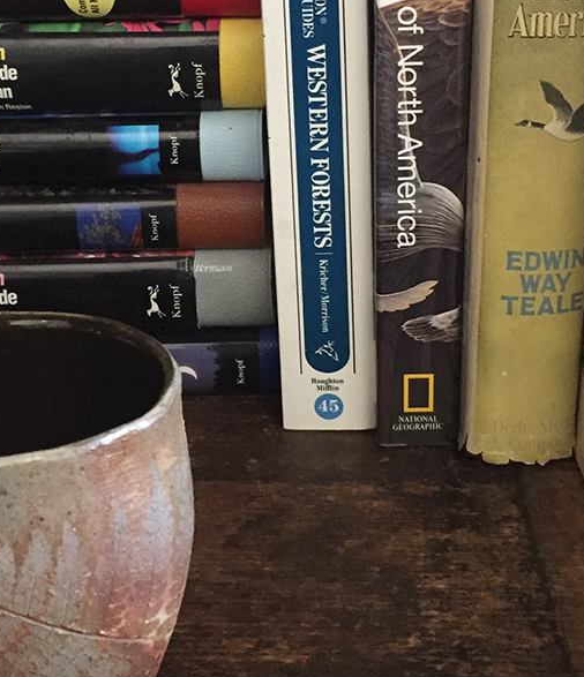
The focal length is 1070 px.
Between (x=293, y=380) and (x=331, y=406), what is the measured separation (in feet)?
0.08

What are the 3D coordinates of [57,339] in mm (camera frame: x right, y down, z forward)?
(-85, 0, 388)

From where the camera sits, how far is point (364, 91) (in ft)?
1.67

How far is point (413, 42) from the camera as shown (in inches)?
18.9

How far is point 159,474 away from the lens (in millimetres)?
326

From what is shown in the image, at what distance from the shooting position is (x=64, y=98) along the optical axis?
53cm

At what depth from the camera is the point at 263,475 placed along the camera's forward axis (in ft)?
1.73

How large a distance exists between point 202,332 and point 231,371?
0.09ft

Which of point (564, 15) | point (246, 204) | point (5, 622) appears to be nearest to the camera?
point (5, 622)

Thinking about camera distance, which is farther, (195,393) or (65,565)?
(195,393)

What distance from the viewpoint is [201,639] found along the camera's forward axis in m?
0.42

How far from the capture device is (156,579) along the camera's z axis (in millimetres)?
331

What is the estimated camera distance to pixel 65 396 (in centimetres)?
40

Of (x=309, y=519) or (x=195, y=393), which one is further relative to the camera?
(x=195, y=393)

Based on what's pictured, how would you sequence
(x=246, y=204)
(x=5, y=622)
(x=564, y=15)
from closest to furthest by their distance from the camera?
(x=5, y=622) → (x=564, y=15) → (x=246, y=204)

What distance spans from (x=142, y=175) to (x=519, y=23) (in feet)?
0.69

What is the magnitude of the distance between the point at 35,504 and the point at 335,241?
278mm

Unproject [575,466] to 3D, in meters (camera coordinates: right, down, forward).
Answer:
(0.14, 0.06, 0.54)

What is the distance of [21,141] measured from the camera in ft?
1.79

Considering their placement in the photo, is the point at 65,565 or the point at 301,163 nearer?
the point at 65,565

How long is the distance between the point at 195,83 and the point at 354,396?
18 cm

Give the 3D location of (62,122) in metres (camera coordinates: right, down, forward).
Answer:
(-0.12, -0.11, 0.55)

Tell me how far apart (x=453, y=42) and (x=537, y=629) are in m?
0.25
